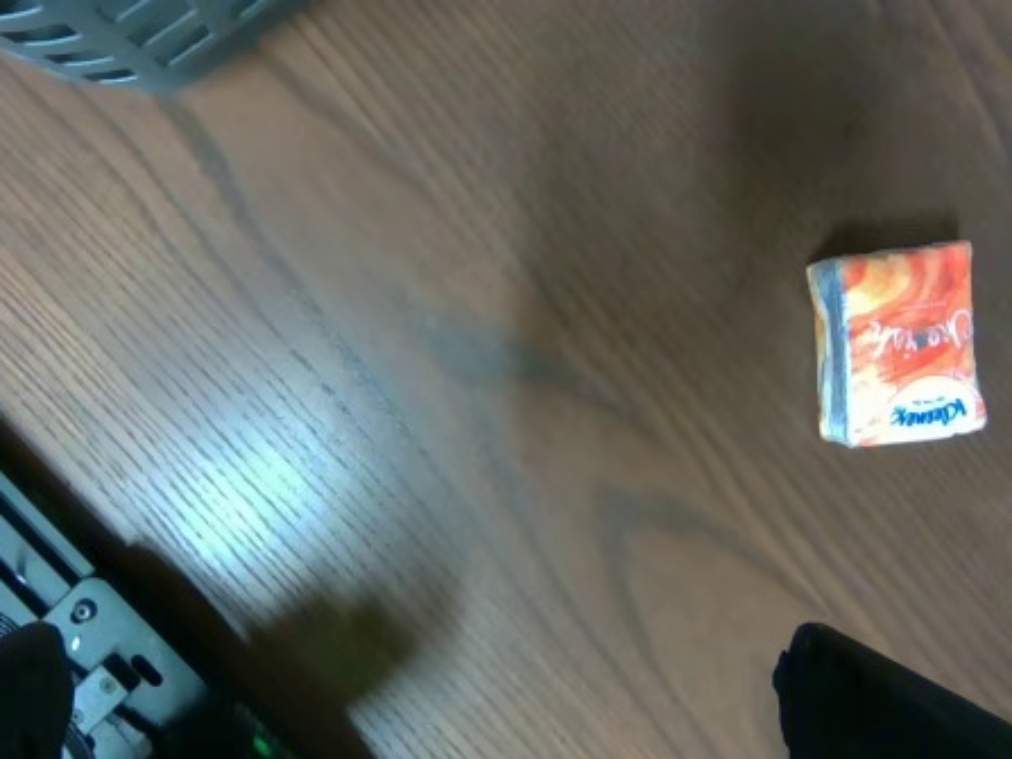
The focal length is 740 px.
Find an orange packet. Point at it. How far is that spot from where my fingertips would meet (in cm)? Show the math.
Where the fingertips would meet: at (410, 669), depth: about 9.5 cm
Orange packet: at (897, 340), depth: about 27.0 cm
Forward = object depth - fingertip depth = 27.0 - 9.5 = 17.5 cm
Right of the fingertips: about 17.9 cm
Down from the fingertips: about -5.9 cm
Distance = sqrt(forward^2 + right^2 + down^2) = sqrt(17.5^2 + 17.9^2 + (-5.9)^2) = 25.7 cm
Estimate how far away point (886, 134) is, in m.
0.30
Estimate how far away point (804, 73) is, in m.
0.30
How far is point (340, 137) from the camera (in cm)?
30.7
